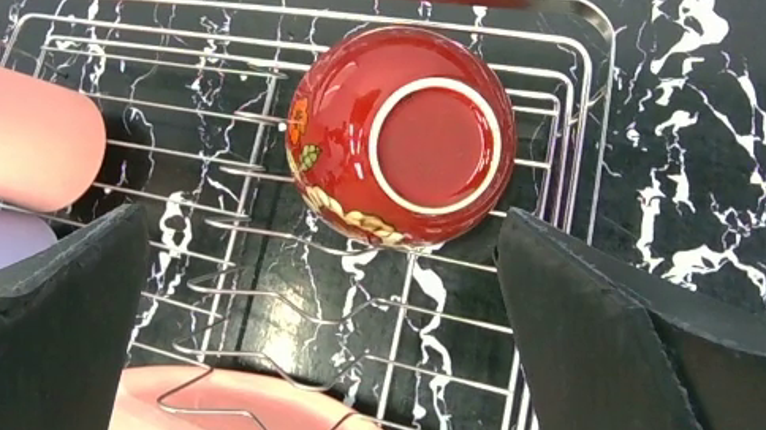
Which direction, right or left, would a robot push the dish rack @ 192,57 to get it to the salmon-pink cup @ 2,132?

left

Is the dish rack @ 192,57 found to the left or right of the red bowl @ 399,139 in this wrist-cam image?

left

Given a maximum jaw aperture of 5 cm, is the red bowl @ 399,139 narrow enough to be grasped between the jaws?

No.

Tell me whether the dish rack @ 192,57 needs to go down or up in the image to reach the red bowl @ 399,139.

down

